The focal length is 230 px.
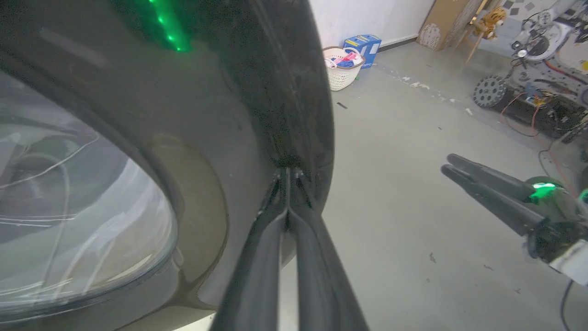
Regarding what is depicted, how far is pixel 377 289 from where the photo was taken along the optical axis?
2.087 feet

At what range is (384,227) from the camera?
76.5 centimetres

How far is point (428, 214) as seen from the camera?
795mm

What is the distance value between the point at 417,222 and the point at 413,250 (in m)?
0.101

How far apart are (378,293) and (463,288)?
0.990ft

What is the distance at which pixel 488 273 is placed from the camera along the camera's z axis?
71.2 cm

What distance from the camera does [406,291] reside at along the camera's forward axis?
2.122 feet

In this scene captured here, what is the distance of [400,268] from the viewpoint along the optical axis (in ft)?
2.290

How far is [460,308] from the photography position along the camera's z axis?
62.8 centimetres

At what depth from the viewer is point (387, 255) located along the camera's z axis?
0.713 m

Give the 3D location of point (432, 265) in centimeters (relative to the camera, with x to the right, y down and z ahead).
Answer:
(46.3, 34.4, 72.2)

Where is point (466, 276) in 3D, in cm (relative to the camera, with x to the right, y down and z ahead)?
(57.1, 38.0, 70.7)

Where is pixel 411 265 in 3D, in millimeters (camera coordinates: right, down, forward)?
(385, 337, 711)

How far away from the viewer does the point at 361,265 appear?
67.3 cm

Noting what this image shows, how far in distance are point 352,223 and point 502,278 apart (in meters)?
0.514
